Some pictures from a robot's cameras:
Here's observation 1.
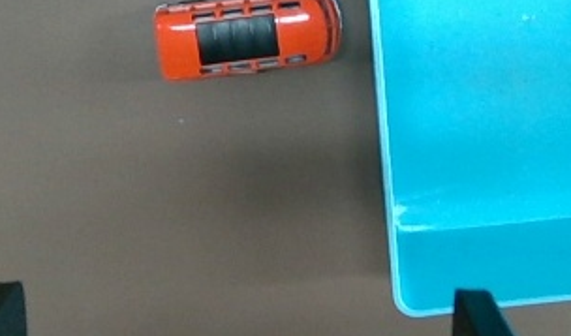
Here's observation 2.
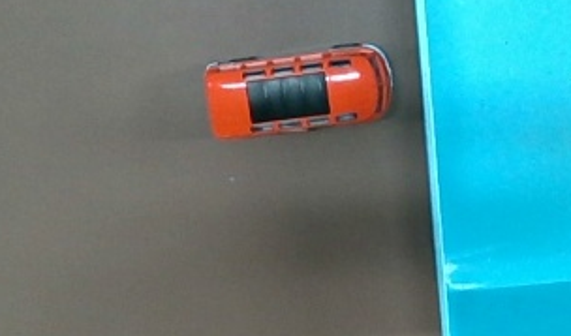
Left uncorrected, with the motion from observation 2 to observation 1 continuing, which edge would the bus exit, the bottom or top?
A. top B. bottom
A
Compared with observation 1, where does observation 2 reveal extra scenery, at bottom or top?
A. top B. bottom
A
